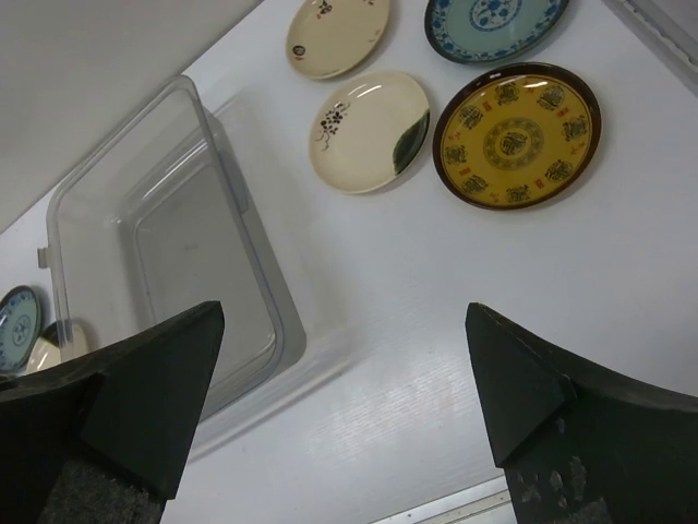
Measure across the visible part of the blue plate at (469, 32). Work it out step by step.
Physical size ≈ 12.8 cm
Edges: (425, 31), (548, 31)
Size in pixels = 548 − 425 = 123 px
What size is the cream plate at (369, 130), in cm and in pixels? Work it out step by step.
Physical size ≈ 15.2 cm
Edges: (327, 183), (411, 78)
Size in pixels = √((411 − 327)² + (183 − 78)²) = 134 px
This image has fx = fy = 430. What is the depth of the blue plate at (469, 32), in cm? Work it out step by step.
Depth = focal length × physical size / size in pixels = 430 × 12.8 / 123 = 44.7 cm
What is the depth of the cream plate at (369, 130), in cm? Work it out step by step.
Depth = focal length × physical size / size in pixels = 430 × 15.2 / 134 = 48.8 cm
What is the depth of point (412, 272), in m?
0.43
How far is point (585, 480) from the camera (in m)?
0.07
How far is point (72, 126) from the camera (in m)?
0.73
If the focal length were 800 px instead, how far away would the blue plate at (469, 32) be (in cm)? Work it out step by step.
Depth = focal length × physical size / size in pixels = 800 × 12.8 / 123 = 83.3 cm
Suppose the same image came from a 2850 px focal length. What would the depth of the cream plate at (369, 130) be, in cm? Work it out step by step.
Depth = focal length × physical size / size in pixels = 2850 × 15.2 / 134 = 323.3 cm
